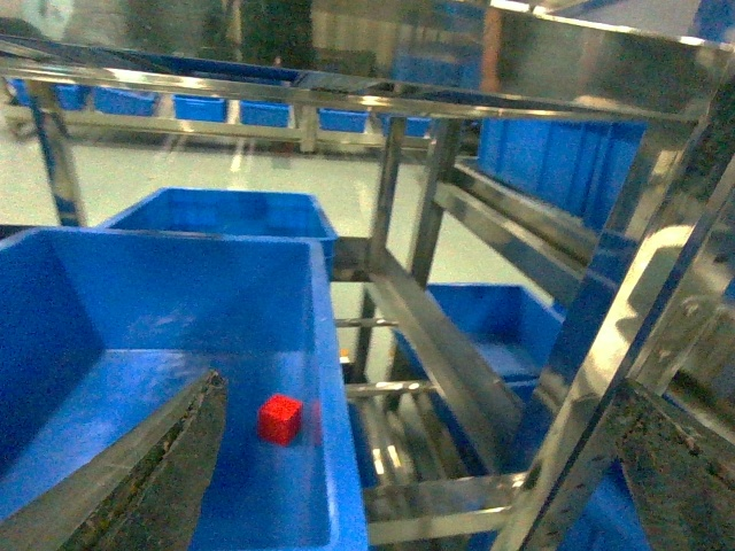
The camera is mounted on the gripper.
Q1. Could you estimate how far the block at x=281, y=419 is from the camera, in cm?
A1. 47.4

Q2. Could you estimate how far the spot at x=677, y=305 is from the camera, in cm?
A2. 33.1

Q3. Could you estimate how far the spot at x=464, y=532 is from the camera, in cm?
A3. 44.2

Q4. Could you estimate how far the spot at x=87, y=509 is from the camera, in cm?
A4. 6.3

